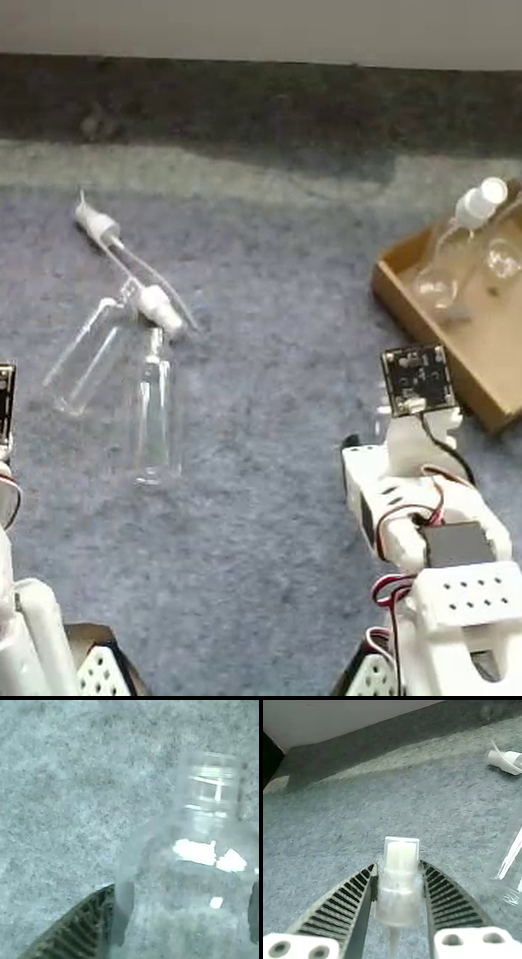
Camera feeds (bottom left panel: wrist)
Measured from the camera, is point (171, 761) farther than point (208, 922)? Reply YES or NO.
YES.
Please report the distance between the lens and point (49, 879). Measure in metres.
About 0.147 metres.
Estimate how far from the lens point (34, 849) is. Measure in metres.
About 0.151 metres.
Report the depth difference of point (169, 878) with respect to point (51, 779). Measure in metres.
About -0.045 metres.
